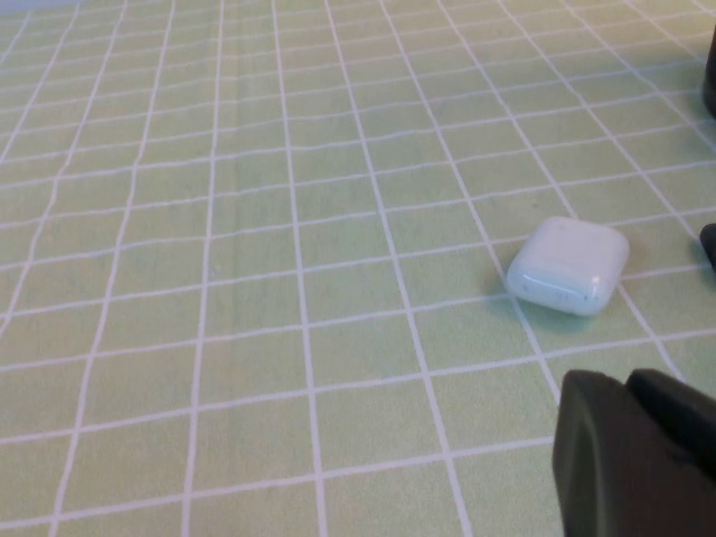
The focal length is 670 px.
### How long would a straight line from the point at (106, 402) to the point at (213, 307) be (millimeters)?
65 mm

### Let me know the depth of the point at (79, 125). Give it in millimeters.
485 mm

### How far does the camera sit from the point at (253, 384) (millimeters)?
289 mm

